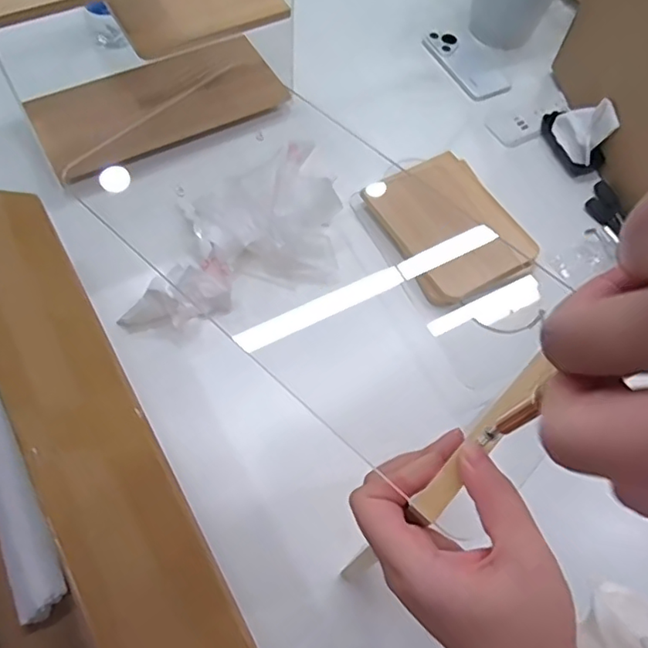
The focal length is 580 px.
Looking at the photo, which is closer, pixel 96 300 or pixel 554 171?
pixel 96 300

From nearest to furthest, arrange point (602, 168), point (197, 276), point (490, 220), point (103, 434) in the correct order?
point (103, 434), point (197, 276), point (490, 220), point (602, 168)

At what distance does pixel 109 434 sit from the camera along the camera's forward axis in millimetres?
460

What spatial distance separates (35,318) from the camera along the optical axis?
0.49 meters

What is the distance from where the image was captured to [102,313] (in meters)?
0.65

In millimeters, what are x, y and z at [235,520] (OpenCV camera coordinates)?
(-84, 187, 547)

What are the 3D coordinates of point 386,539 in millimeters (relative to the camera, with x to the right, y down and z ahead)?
(27, 92, 246)

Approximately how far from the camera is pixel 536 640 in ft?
0.78

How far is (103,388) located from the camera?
48.3 centimetres

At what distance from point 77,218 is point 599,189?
0.67 m

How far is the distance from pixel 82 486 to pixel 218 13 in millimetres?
556

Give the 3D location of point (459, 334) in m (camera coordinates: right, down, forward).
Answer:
(0.154, 0.012, 0.655)

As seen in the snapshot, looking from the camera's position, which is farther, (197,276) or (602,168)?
(602,168)

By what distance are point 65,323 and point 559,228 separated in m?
0.59

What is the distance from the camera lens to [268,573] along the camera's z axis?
535 millimetres

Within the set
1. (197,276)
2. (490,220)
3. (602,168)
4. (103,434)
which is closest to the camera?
(103,434)

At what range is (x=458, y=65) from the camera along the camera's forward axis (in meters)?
0.88

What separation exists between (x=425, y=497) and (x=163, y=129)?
63.9cm

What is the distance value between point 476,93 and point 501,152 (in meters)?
0.12

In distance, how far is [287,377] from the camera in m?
0.64

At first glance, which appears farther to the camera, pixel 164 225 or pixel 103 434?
pixel 164 225

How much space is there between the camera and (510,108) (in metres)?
0.84

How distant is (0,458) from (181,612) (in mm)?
207
